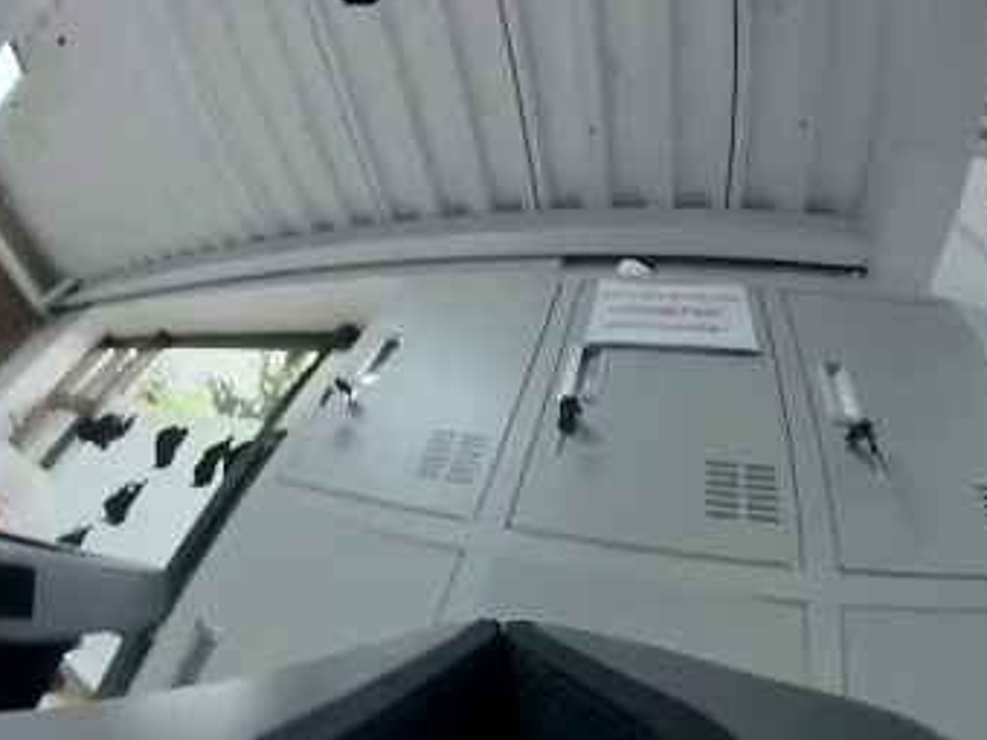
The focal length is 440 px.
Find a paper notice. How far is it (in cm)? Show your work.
Position in the image: (666, 317)
Edges: (591, 312), (753, 320)
Size in the image = sqrt((753 - 591)**2 + (320 - 312)**2) = 162 px
Real size ~ 21.9 cm
Depth = focal length * real size / size in the image = 440 * 21.9 / 162 = 59.5 cm
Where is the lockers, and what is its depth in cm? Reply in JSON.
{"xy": [695, 439], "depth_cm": 42.0}
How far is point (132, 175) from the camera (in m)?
1.918
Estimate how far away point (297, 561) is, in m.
0.404
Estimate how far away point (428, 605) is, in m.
0.354
